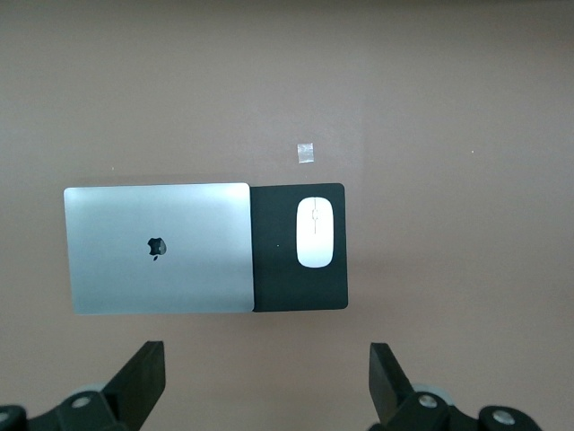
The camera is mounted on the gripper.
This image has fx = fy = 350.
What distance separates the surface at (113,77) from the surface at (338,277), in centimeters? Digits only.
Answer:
48.4
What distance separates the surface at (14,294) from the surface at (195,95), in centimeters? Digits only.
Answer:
45.4
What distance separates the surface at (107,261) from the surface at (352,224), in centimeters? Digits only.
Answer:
40.2
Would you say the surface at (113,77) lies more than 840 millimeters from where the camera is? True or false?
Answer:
false
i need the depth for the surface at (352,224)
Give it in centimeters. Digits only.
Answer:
56.1
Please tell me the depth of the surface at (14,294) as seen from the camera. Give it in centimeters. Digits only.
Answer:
58.4
